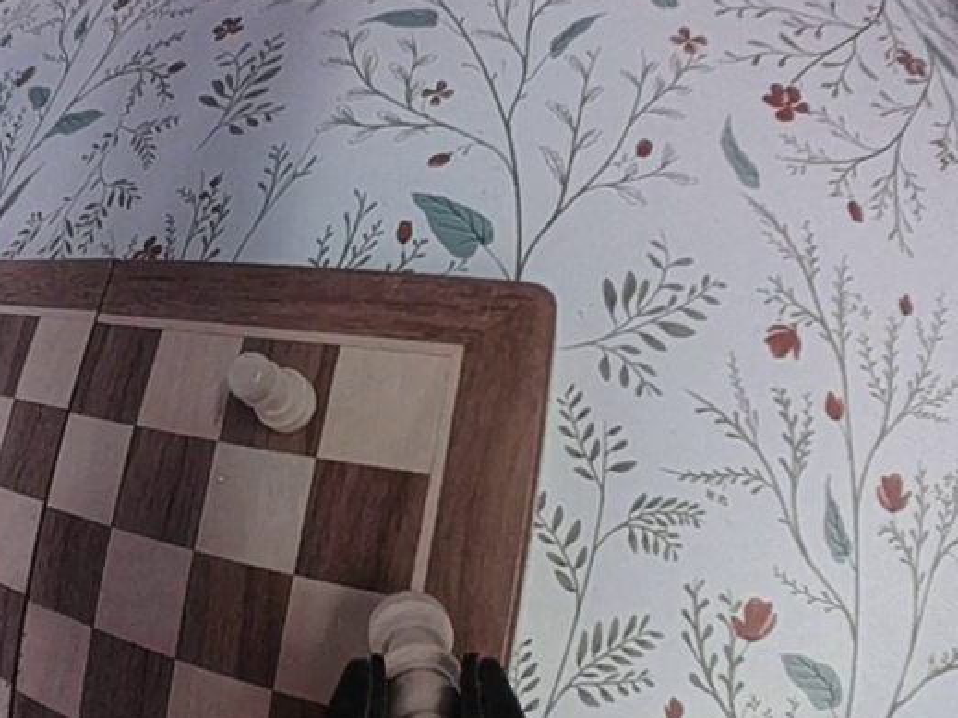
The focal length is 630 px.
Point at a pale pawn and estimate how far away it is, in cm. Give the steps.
Position in the image: (275, 392)
Endpoints: (259, 416), (283, 368)
Size in pixels = √((283 − 259)² + (416 − 368)²) = 54 px
True size ≈ 1.3 cm
Distance from the camera = focal length × true size ÷ size in pixels = 630 × 1.3 ÷ 54 = 15.2 cm
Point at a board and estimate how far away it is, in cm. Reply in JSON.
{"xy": [113, 586], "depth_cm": 15.7}
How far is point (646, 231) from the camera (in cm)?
18.8
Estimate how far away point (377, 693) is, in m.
0.079
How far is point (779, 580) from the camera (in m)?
0.146
